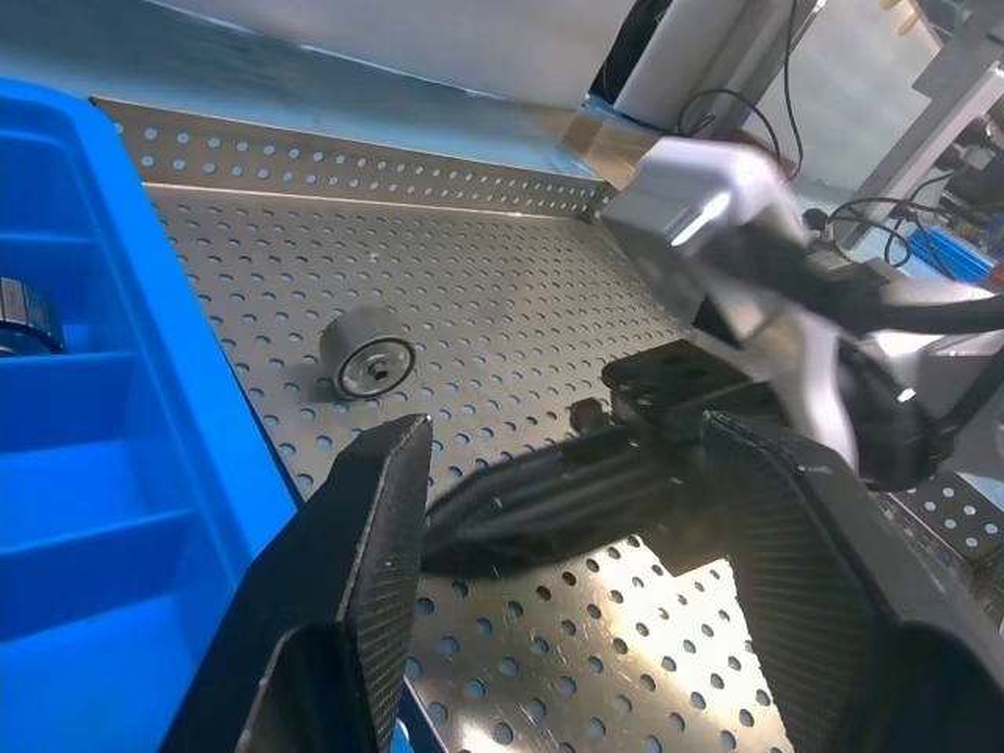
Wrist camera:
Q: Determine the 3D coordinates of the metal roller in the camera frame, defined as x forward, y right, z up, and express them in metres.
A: (0.251, -0.055, 0.012)
